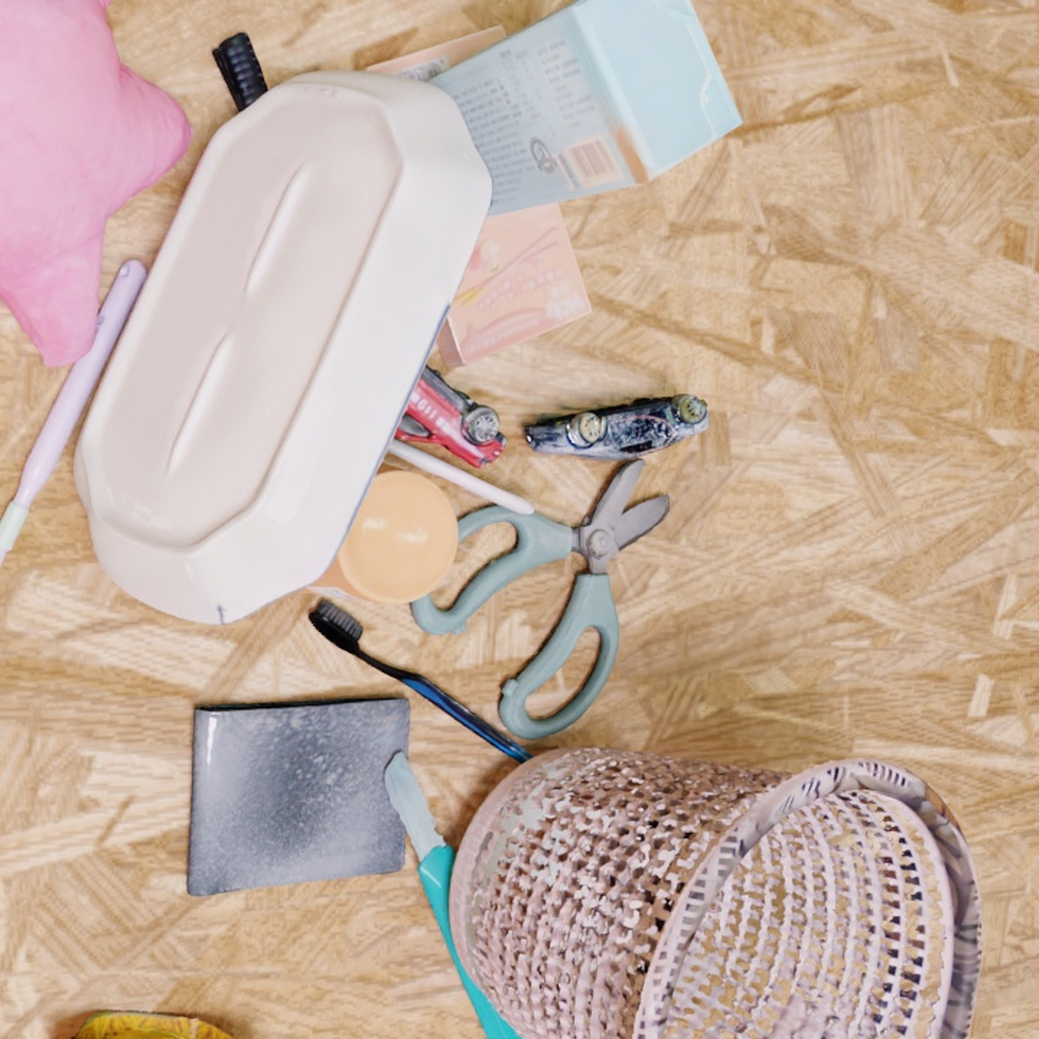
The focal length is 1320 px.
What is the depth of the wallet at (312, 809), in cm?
68.6
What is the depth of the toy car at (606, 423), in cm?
71.9
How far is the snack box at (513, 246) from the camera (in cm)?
68.9
